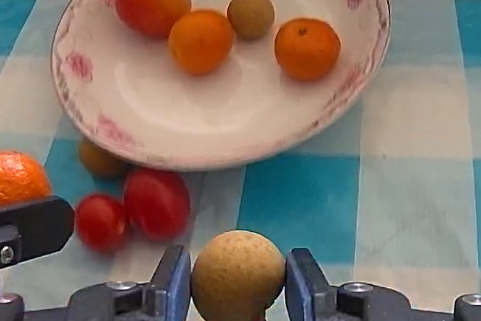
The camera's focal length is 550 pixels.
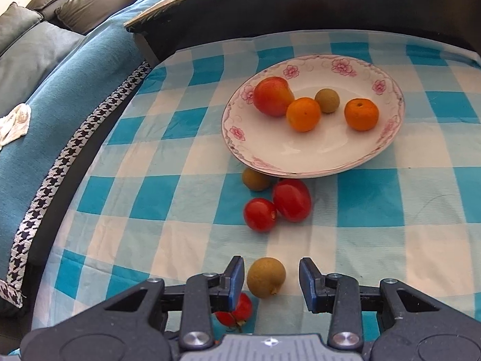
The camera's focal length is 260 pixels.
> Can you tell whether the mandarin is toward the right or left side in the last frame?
right
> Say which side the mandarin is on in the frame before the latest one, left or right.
left
